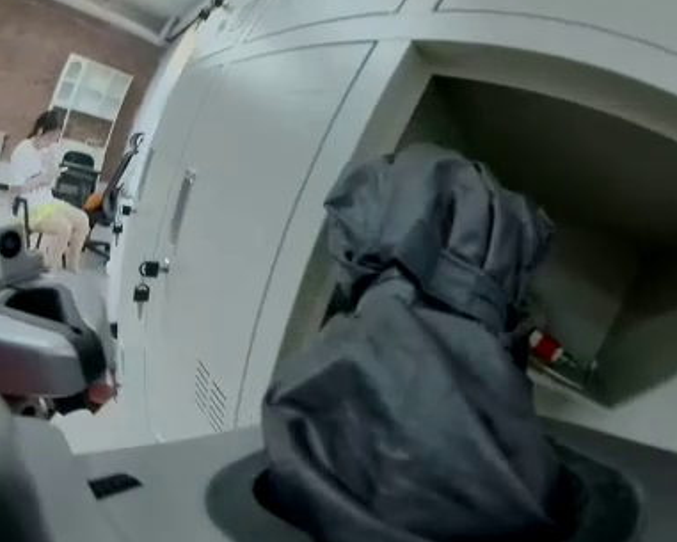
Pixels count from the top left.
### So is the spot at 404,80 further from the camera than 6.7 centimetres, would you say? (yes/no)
Yes

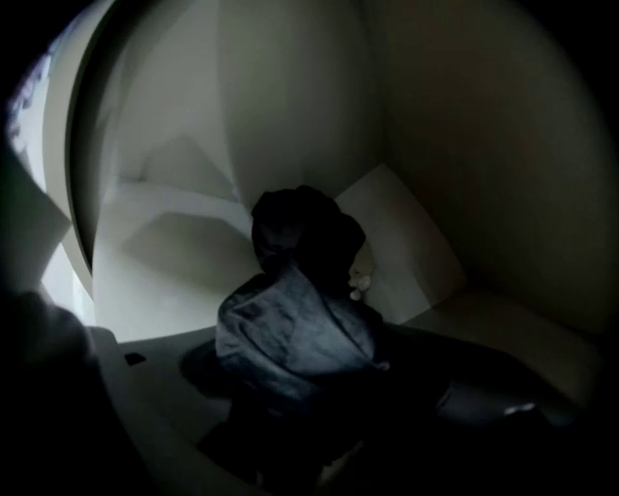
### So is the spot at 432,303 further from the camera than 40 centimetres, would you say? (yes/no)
No

